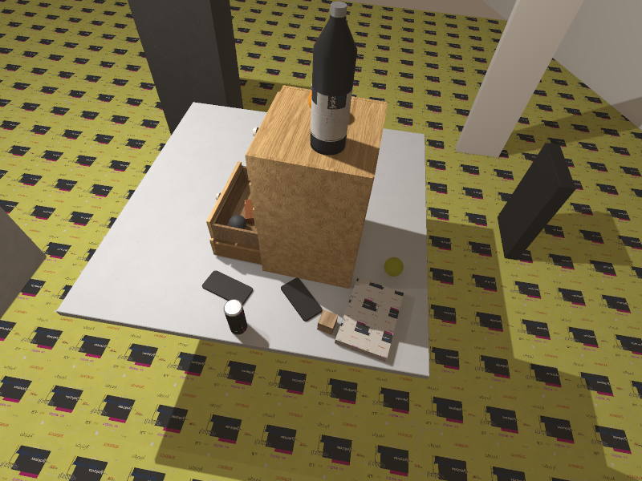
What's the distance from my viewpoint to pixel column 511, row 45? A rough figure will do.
About 7 feet.

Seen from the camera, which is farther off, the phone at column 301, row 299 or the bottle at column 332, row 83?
The phone.

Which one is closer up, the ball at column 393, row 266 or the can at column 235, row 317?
The can.

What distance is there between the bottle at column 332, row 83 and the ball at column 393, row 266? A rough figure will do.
About 2 feet.

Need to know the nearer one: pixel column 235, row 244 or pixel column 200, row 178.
Pixel column 235, row 244.

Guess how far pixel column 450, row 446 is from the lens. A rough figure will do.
About 5 feet.

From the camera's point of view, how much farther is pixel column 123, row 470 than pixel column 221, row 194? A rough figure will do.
About 1 foot.

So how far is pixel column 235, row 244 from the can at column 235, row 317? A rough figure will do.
About 1 foot.

